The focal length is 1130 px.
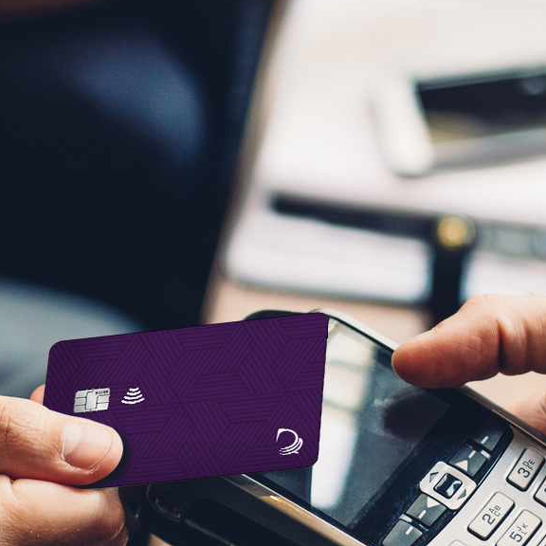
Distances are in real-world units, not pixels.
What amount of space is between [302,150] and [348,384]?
1.03 ft

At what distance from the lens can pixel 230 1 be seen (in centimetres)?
133

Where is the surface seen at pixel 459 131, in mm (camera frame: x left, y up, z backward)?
(-131, 99, -803)

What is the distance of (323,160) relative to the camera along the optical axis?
0.80 metres

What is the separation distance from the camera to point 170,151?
111 centimetres

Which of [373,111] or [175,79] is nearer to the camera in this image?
[373,111]

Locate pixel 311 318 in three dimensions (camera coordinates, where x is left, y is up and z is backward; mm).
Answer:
(-17, -20, -497)

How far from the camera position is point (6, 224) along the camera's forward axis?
1.20 m

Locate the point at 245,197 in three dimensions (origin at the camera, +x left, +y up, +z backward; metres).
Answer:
(0.02, 0.05, -0.81)

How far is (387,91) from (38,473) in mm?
459

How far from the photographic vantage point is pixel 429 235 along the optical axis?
776mm

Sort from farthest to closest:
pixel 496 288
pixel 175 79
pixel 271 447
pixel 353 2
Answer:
pixel 175 79 → pixel 353 2 → pixel 496 288 → pixel 271 447

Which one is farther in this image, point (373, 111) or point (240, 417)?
point (373, 111)

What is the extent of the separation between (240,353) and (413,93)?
392 millimetres

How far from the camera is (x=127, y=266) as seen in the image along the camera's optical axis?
1203 mm

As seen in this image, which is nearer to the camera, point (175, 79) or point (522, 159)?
point (522, 159)

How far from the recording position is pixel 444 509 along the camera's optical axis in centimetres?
50

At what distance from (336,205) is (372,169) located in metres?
0.04

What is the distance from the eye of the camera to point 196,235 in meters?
1.31

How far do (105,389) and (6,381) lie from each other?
1.43ft

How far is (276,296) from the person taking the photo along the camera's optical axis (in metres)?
0.76

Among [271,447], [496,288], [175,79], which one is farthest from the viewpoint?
[175,79]

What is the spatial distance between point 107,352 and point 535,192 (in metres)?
0.39
